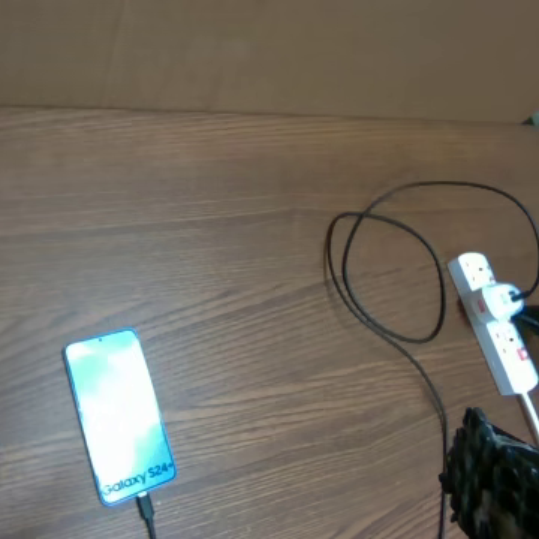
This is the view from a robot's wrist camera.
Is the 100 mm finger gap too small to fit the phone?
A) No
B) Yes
A

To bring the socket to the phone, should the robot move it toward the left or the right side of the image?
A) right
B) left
B

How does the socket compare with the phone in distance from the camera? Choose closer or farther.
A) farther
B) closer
A

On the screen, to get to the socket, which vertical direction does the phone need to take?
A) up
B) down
A

